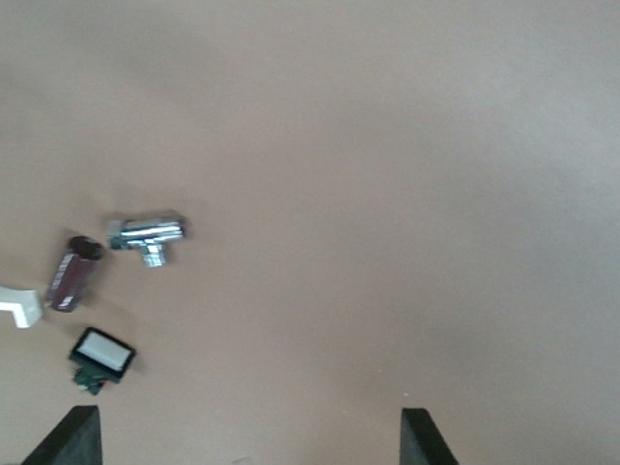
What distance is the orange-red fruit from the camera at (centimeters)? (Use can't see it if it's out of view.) can't see it
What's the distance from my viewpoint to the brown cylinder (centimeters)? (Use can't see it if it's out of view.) 39.5 centimetres.
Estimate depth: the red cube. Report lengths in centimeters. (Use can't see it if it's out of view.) can't see it
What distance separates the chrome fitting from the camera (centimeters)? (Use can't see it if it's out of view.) 38.7 centimetres.
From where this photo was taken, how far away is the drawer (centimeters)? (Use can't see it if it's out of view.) can't see it
